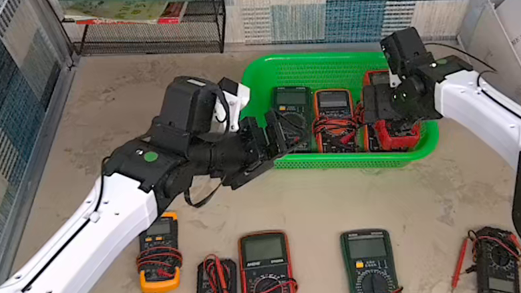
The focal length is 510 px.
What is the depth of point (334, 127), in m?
1.016
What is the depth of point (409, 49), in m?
0.795
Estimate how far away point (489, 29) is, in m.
1.037
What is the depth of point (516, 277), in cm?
85.1
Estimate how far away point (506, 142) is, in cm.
59.7
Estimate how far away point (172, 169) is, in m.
0.564
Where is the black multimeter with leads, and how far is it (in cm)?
(216, 278), 83.9 cm
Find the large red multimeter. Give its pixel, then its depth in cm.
(268, 288), 83.0 cm
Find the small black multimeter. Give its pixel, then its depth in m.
(485, 289), 0.833 m
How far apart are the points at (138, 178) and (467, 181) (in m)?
0.688
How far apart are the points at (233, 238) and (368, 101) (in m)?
0.352
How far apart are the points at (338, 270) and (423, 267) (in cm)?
15.0
